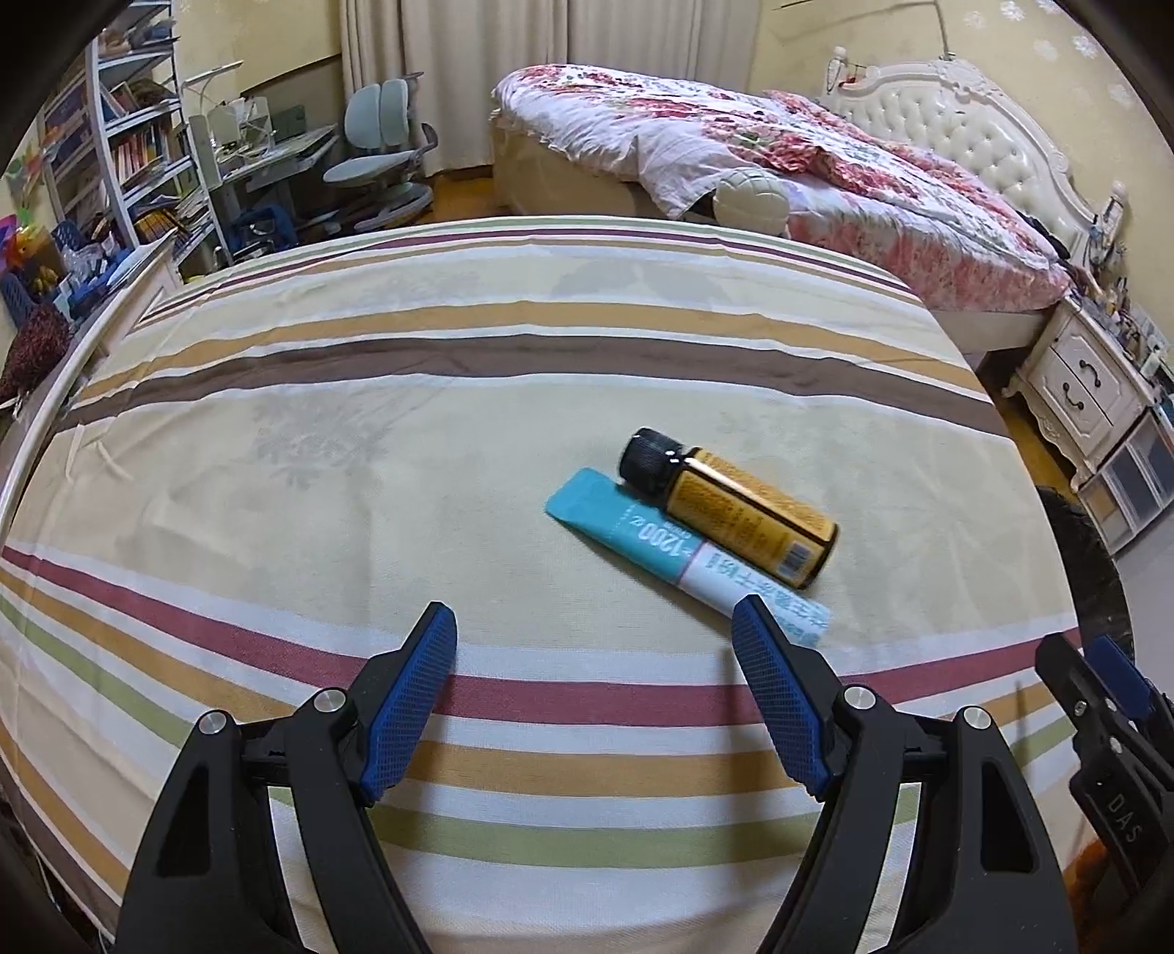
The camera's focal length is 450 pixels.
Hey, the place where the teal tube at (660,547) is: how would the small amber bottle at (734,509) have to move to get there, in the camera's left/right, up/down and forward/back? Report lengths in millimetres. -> 21mm to the left / 11mm down / 4mm forward.
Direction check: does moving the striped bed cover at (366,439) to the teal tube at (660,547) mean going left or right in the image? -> Right.
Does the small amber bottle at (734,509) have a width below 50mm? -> Yes.
